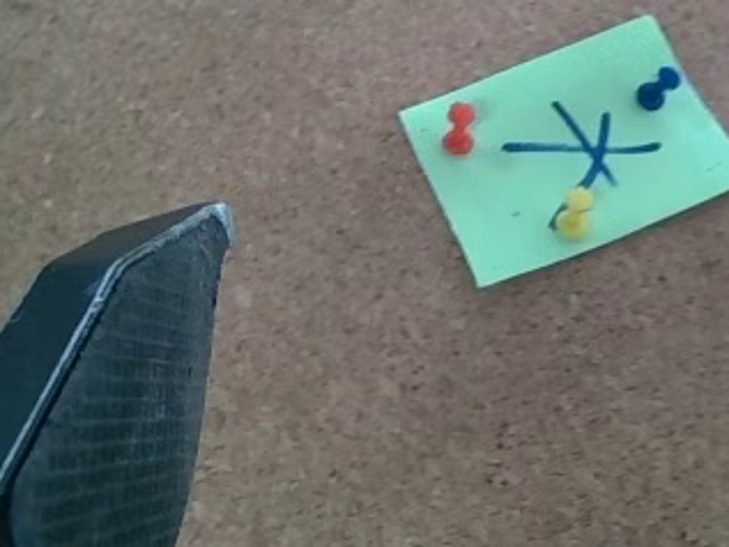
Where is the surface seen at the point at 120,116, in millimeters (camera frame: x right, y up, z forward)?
(-62, 41, 237)

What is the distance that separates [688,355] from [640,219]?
35 mm

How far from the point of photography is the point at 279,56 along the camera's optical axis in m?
0.241

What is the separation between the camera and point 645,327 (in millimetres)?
207

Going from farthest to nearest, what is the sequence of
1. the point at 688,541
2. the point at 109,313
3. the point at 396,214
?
the point at 396,214 → the point at 688,541 → the point at 109,313

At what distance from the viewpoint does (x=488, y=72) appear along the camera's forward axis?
235 mm

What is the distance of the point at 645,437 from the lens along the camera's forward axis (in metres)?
0.197

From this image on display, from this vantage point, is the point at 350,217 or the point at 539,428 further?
the point at 350,217

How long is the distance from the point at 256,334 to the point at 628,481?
8.9cm

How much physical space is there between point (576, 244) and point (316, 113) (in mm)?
75

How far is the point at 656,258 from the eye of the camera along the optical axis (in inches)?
8.36

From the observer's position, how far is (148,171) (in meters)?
0.231

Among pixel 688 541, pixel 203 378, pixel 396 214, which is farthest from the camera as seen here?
pixel 396 214

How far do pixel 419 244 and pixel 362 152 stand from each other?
0.096 feet

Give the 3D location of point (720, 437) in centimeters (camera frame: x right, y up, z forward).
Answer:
(7.8, -3.6, 19.5)

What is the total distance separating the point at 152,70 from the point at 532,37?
10.2 cm

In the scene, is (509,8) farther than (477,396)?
Yes

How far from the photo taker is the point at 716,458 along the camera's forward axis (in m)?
0.194

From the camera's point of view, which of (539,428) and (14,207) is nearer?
(539,428)

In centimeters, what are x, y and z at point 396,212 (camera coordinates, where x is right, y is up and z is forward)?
(0.8, 1.5, 22.2)

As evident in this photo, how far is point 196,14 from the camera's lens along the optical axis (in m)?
0.248

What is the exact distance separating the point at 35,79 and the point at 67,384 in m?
0.194

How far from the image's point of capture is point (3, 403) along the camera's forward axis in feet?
0.224
